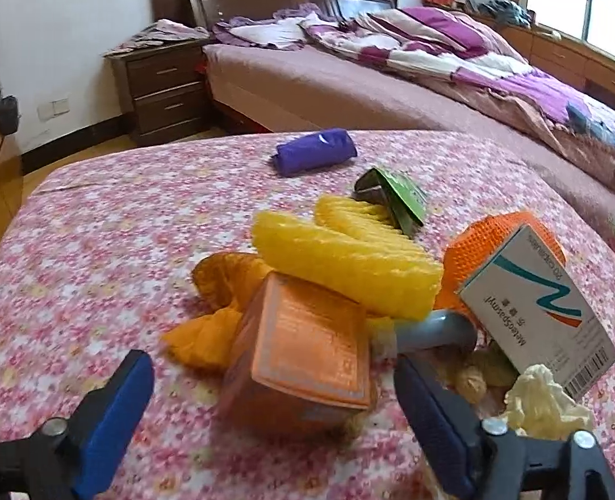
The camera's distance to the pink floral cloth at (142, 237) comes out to 0.23 metres.
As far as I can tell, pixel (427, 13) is 1.37 metres from the camera.
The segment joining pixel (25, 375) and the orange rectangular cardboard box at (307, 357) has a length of 0.16 metres.
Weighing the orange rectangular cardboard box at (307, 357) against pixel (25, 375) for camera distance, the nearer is the orange rectangular cardboard box at (307, 357).
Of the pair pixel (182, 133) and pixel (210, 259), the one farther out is pixel (182, 133).
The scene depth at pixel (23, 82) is 1.19 metres.
